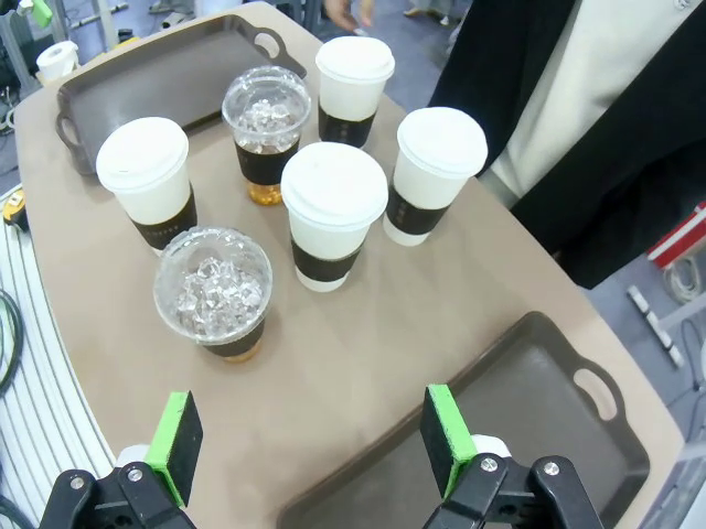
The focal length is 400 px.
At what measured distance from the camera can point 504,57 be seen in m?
0.460

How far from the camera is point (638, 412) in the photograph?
17.09 inches

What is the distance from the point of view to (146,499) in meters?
0.069

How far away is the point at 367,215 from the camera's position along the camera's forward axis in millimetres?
313

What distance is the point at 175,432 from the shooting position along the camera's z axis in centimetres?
9.5

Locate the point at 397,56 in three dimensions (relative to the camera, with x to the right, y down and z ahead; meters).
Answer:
(0.266, -1.311, 2.149)

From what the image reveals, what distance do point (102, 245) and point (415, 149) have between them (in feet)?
1.293

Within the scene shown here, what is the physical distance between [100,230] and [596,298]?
6.316ft

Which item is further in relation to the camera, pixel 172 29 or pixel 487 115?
pixel 172 29

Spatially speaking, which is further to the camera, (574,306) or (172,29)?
(172,29)

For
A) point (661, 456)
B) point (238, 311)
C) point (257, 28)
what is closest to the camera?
point (238, 311)

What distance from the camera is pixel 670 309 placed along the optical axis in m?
1.727

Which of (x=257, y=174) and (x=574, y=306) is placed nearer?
(x=257, y=174)

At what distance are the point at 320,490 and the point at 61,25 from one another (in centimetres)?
241.6

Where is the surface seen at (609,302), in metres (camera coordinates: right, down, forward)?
(1.243, 0.134, 1.665)

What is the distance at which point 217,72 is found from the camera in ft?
1.983

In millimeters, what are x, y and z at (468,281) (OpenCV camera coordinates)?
(144, 8, 487)

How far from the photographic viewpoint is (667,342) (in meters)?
1.560

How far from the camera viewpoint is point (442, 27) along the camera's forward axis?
2438mm

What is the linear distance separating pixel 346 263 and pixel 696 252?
9.318 feet

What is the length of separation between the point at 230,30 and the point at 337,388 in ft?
2.300

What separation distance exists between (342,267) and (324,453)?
19.0 centimetres

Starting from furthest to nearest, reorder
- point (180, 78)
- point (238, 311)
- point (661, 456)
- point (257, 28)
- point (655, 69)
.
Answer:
point (257, 28) > point (180, 78) > point (661, 456) > point (655, 69) > point (238, 311)
